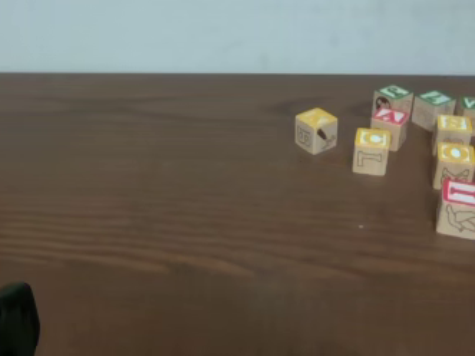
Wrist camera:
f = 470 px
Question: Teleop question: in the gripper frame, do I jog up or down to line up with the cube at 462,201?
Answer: Down

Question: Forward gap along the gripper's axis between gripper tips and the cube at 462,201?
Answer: ~212mm

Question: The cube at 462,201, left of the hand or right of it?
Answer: Right

